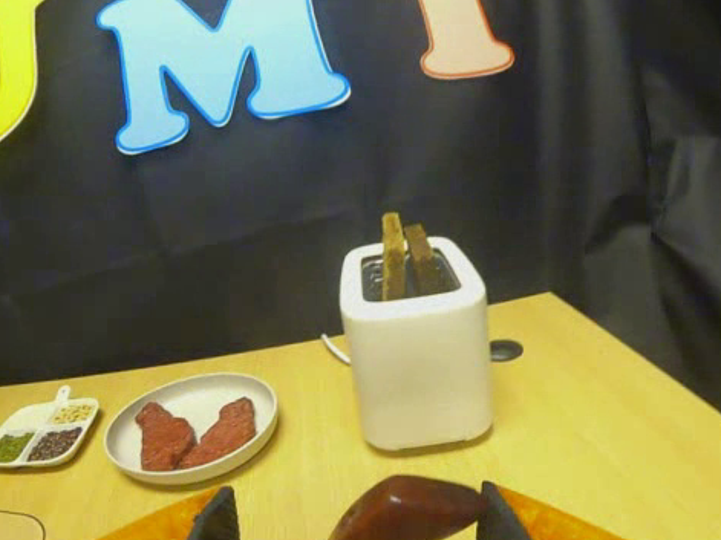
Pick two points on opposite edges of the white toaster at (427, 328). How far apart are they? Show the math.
Actual span ≈ 10.7 cm
Edge pixels: (347, 340), (486, 321)
Span in pixels = √((486 - 347)² + (340 - 321)²) = 140 px
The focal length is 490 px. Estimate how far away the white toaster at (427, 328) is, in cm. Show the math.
Depth = focal length · actual span / span in pixels = 490 · 10.7 / 140 = 37.5 cm
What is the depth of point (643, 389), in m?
0.41
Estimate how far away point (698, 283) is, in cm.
59.6
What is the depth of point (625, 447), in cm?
34.1
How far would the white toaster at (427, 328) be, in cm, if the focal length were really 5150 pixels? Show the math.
Depth = focal length · actual span / span in pixels = 5150 · 10.7 / 140 = 393.6 cm
